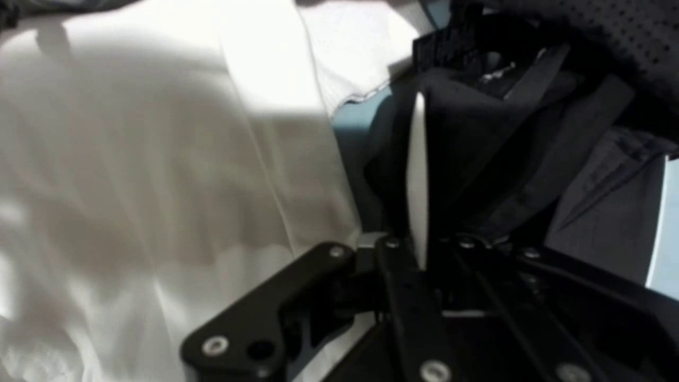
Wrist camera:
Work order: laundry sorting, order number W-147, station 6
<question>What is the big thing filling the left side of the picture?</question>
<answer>It is a large piece of white fabric, probably a garment.</answer>
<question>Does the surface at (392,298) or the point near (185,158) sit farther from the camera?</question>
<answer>The point near (185,158)</answer>
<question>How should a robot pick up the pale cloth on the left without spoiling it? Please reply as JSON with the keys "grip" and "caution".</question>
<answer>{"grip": "pinch a fold or edge gently and lift slowly", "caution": "keep it flat and avoid snagging or dirtying the fabric"}</answer>
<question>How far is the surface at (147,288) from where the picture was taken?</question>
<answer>186 mm</answer>
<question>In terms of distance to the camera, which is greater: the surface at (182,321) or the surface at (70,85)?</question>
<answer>The surface at (182,321)</answer>
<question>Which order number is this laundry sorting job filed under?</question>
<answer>W-147</answer>
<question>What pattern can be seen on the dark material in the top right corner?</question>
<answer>Small dots or holes</answer>
